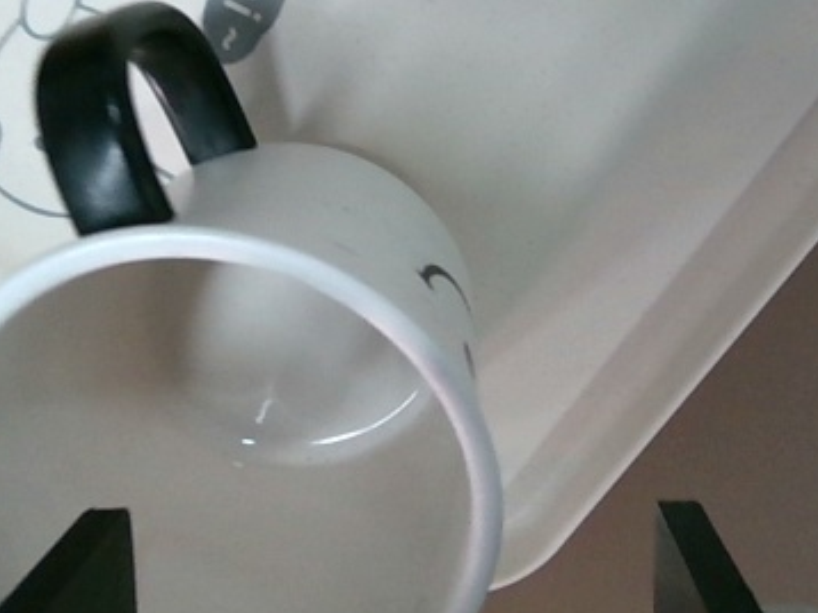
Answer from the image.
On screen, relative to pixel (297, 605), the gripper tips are higher.
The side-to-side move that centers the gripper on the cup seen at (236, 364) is 45 mm to the left.
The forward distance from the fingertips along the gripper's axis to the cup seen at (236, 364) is 61 mm.
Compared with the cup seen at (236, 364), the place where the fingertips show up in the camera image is lower.
